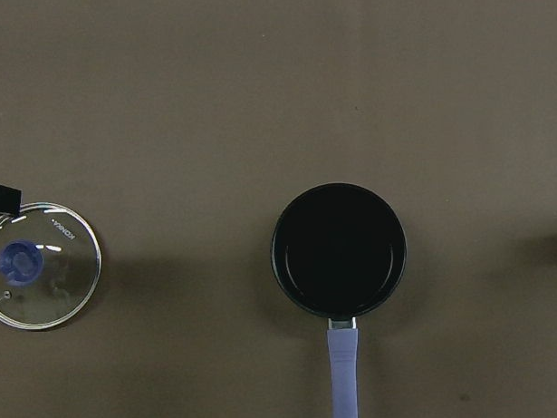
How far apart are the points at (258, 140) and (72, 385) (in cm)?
41.8
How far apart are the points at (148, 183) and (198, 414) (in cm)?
33.1
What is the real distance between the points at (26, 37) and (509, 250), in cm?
77.3
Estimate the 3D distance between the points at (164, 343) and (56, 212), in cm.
23.6
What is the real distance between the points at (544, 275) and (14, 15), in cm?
86.3
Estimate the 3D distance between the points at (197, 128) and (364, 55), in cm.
26.6
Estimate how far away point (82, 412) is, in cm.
83.0
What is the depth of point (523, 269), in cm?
87.6
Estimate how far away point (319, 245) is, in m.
0.88
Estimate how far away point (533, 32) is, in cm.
92.6
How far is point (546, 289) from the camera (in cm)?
86.8
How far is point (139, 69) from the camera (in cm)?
90.3
